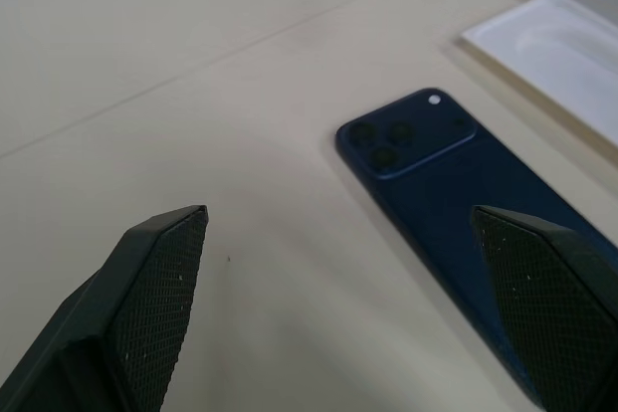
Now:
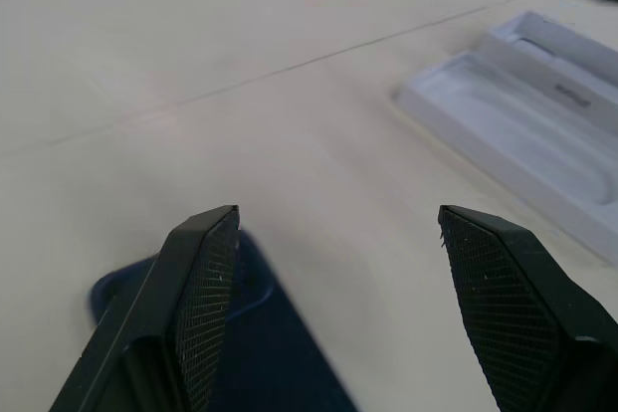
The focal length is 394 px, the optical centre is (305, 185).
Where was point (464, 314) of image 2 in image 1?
on the gripper
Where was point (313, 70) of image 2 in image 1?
out of view
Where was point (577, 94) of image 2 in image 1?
out of view
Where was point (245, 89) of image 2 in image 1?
out of view
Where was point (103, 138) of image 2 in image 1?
[300, 33]
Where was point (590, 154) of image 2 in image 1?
out of view
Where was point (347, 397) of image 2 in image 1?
[564, 200]
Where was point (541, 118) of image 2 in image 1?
out of view
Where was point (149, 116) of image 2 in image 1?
[331, 14]
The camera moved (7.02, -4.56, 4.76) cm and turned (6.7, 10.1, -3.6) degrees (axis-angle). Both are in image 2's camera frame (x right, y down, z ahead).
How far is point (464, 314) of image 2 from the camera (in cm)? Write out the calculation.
Same point in image 1: it moves with the camera, so can't triangulate
Depth by eye ≈ 8.9 cm
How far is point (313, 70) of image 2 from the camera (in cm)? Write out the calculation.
Same point in image 1: out of view, so can't triangulate
Depth by eye ≈ 29.7 cm
